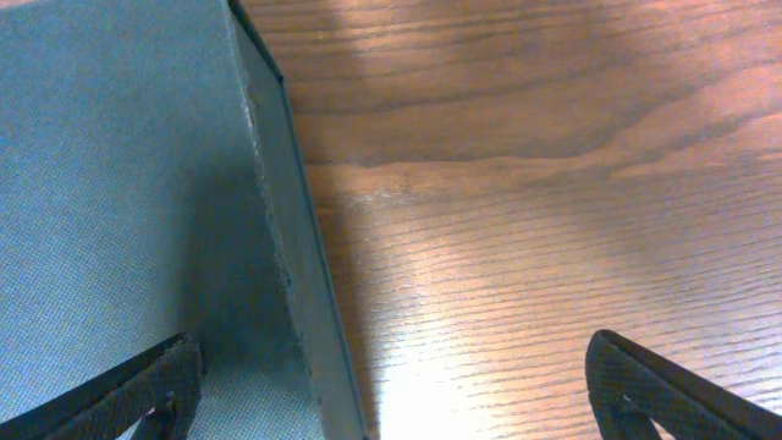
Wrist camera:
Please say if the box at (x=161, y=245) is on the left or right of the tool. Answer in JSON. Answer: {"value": "left"}
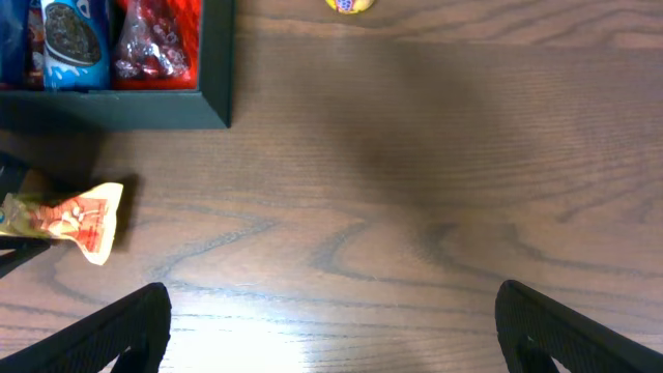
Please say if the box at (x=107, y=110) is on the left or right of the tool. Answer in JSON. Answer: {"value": "left"}
